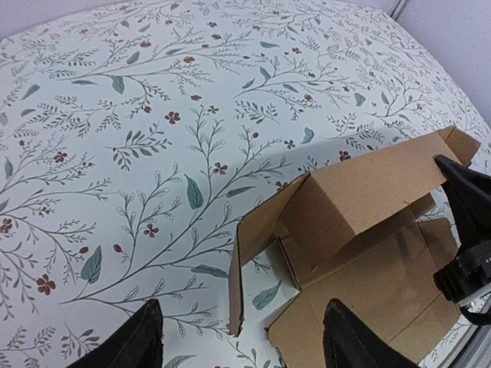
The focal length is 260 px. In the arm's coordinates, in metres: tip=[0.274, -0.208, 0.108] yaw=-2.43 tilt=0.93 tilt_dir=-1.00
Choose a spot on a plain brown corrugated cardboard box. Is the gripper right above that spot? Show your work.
Plain brown corrugated cardboard box: at (357, 248)
Going straight down, the gripper lands at: (217, 311)
Error right in the image ≈ 0.134 m
Error up in the image ≈ 0.054 m
Image right, in the arm's axes = (cos(yaw), sin(yaw)) = (cos(-2.43), sin(-2.43)) = (-0.757, -0.653)
Image up, in the arm's axes = (-sin(yaw), cos(yaw)) = (0.653, -0.757)
Move = error right * image right + error up * image up = 0.134 * (-0.757, -0.653) + 0.054 * (0.653, -0.757) = (-0.066, -0.128) m
Target = tip + move = (0.274, -0.208) + (-0.066, -0.128) = (0.208, -0.336) m
Distance to move = sqrt((-0.066)^2 + (-0.128)^2) = 0.144 m
Lined up (within 0.02 m)? 0.144 >= 0.02, so no
